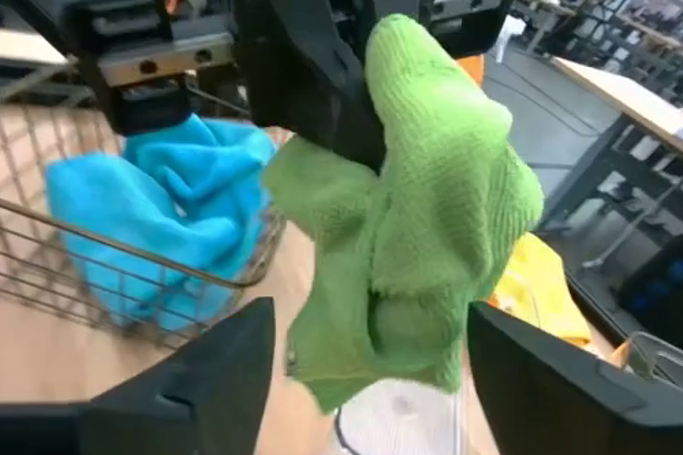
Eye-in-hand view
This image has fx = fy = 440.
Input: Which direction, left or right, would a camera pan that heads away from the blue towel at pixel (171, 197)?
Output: Right
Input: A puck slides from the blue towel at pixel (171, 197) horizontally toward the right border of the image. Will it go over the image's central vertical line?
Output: Yes
